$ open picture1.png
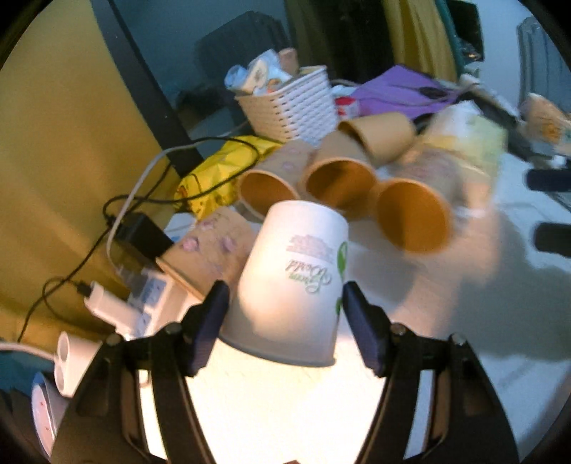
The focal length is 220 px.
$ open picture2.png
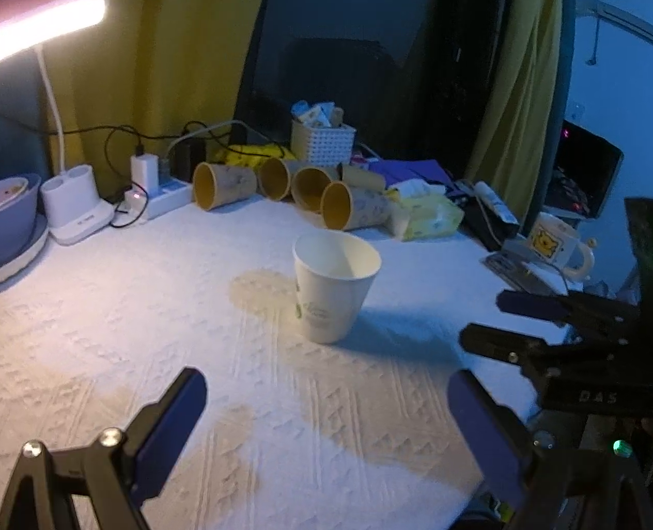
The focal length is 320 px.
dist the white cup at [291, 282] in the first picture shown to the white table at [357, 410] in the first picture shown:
0.120 m.
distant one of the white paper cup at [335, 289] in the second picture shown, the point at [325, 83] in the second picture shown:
The point at [325, 83] in the second picture shown.
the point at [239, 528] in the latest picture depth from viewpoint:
0.135 m.
